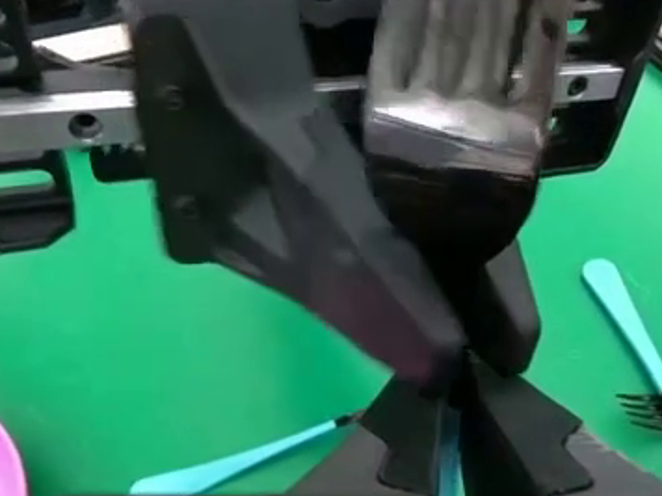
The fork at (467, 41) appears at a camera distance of 0.085 meters.
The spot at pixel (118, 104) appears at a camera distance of 0.130 meters.
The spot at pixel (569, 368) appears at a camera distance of 0.326 meters.
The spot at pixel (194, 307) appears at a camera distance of 0.397 meters.
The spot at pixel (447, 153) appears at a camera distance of 0.086 meters.
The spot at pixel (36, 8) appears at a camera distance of 2.534 meters.
